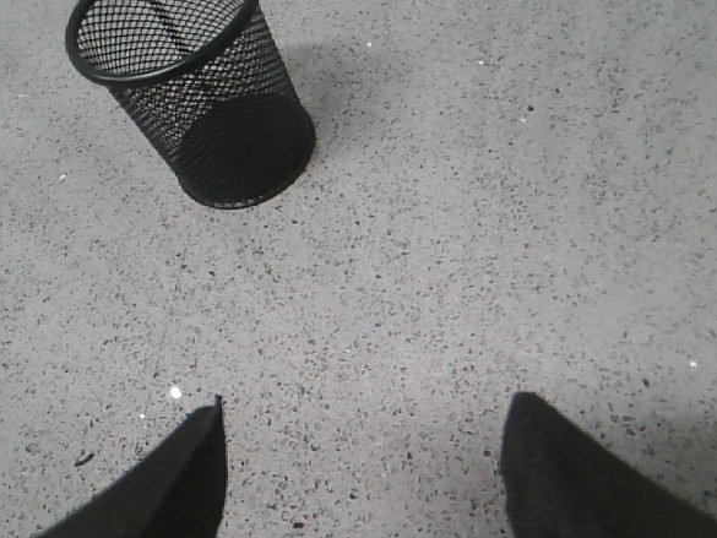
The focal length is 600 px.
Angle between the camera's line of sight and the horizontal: 57 degrees
